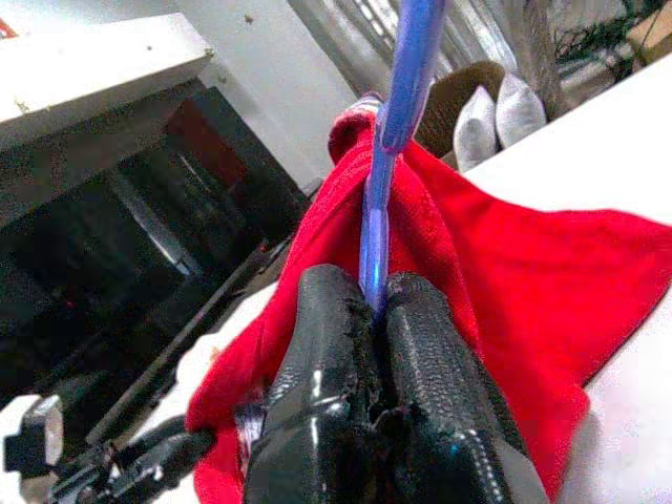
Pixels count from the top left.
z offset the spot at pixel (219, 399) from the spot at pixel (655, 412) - 5.2 cm.
